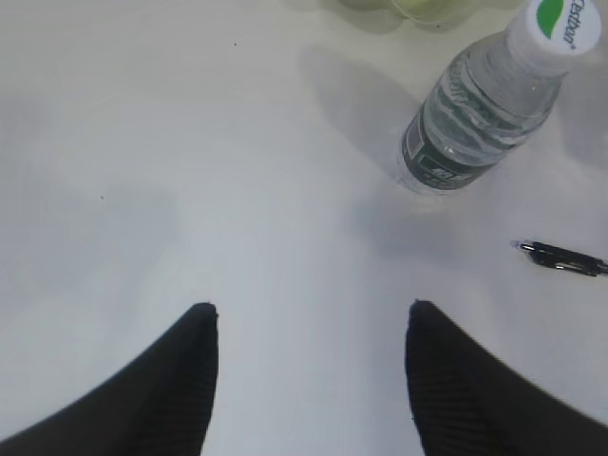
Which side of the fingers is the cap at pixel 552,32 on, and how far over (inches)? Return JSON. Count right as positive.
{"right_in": 3.8}
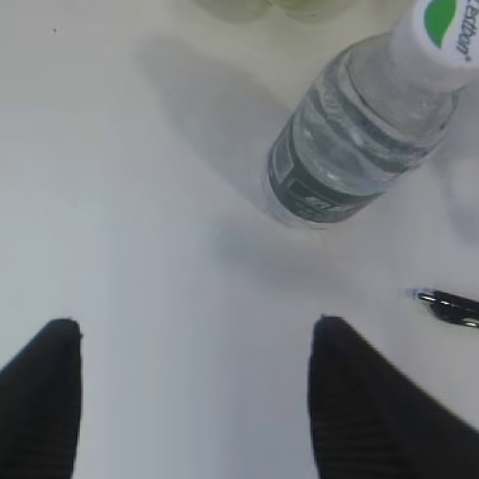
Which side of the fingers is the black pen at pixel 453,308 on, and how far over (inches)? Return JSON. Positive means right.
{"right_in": 5.8}
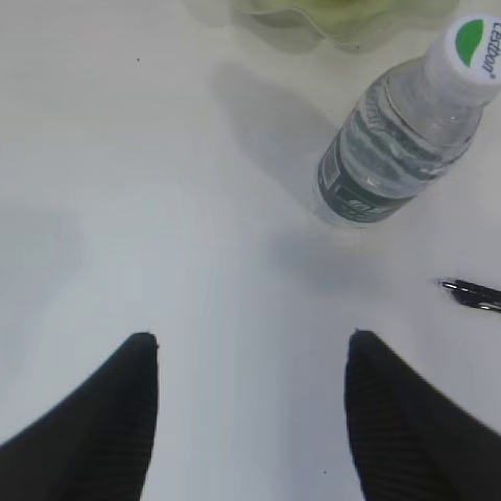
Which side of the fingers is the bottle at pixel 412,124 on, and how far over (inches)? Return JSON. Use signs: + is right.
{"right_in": 2.8}
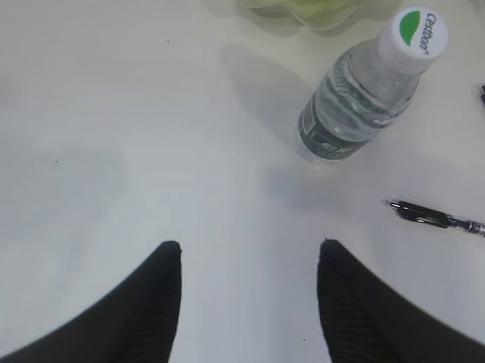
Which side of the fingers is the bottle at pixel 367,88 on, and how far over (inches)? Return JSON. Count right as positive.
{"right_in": 2.9}
